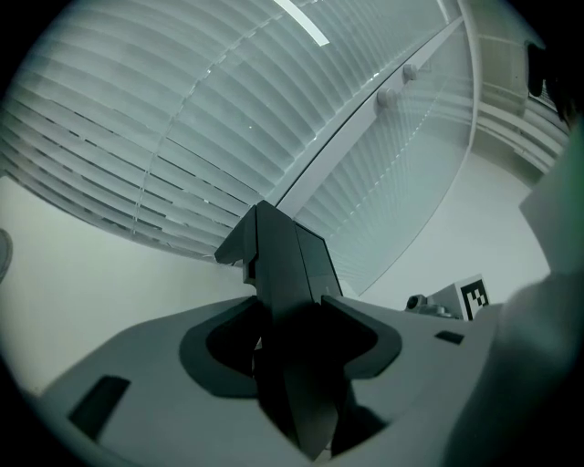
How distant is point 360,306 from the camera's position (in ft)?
0.218

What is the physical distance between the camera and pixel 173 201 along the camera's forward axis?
0.431 feet

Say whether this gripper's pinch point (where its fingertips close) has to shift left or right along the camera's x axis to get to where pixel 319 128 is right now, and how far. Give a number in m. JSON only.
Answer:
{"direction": "right", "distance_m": 0.029}

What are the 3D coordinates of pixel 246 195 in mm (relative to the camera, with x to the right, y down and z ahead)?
(-59, -49, 172)

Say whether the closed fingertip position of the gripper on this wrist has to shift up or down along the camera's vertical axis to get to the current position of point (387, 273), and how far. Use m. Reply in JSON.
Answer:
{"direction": "down", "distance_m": 0.251}

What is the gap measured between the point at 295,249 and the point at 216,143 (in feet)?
0.451

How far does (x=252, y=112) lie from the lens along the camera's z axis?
0.116 meters

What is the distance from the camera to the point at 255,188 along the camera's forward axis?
0.173 metres

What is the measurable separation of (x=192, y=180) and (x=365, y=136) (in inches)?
10.16

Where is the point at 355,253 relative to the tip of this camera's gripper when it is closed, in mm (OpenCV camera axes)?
(205, 15, 324)

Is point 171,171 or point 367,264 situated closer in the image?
point 171,171

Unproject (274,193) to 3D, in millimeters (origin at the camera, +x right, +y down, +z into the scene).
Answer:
(-24, -53, 183)

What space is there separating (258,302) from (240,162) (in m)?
0.147

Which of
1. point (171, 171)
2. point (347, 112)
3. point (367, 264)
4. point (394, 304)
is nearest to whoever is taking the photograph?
point (171, 171)

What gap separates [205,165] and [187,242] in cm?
11.0

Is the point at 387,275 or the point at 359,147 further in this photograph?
the point at 387,275

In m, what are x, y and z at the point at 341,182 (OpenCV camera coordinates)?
(0.087, -0.087, 0.224)

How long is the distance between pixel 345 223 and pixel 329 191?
4.32 inches

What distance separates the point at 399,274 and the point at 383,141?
1005 millimetres

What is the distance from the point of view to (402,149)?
0.239 m

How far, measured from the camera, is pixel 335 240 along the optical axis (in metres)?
0.327

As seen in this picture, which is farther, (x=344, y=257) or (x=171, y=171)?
(x=344, y=257)

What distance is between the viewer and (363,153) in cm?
20.4

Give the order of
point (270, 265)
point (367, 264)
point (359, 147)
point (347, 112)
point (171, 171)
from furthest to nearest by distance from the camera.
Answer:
point (367, 264) > point (359, 147) > point (347, 112) > point (171, 171) > point (270, 265)

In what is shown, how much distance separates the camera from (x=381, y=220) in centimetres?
38.6

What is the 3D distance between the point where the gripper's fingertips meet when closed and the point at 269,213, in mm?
74

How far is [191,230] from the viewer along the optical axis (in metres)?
0.162
